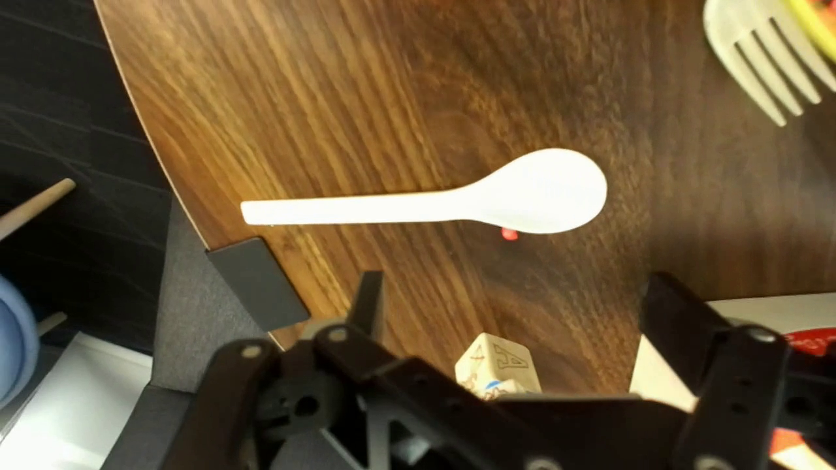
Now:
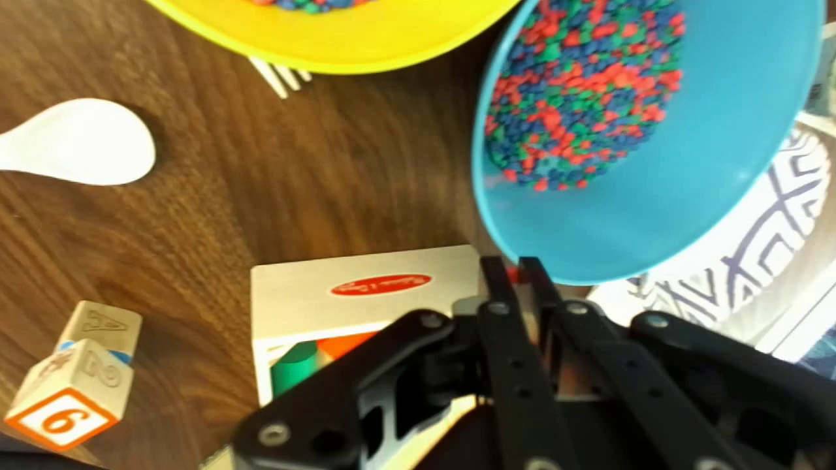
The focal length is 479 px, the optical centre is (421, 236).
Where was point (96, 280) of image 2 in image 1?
[500, 313]
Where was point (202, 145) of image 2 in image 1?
[641, 178]
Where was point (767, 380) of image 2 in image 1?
on the gripper
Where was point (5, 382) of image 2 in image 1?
hidden
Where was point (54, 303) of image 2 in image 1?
[458, 334]
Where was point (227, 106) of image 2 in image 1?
[680, 135]
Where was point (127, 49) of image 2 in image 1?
[599, 81]
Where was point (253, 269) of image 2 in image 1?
hidden
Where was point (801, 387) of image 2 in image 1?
on the gripper
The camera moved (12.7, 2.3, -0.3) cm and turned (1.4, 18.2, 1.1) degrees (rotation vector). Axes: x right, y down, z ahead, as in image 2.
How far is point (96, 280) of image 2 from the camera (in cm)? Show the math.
In image 1: (500, 313)
Lens distortion: small
Corrected for the turn = (500, 313) rotated by (-1.4, -18.2, -1.1) degrees = (348, 325)
Parallax in x = 348 - 96 = 252 px
Pixels from centre = 348 - 421 = -73 px
Depth = (focal length * move right - pixels from centre * move ahead) / parallax = (479 * 12.7 - (-73) * (-0.3)) / 252 = (6083.3 - 21.9) / 252 = 6061.4 / 252 = 24.1 cm
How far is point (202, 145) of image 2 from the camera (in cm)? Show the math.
In image 1: (641, 178)
Lens distortion: small
Corrected for the turn = (641, 178) rotated by (-1.4, -18.2, -1.1) degrees = (474, 192)
Parallax in x = 474 - 202 = 272 px
Pixels from centre = 474 - 421 = 53 px
Depth = (focal length * move right - pixels from centre * move ahead) / parallax = (479 * 12.7 - 53 * (-0.3)) / 272 = (6083.3 - (-15.9)) / 272 = 6099.2 / 272 = 22.4 cm
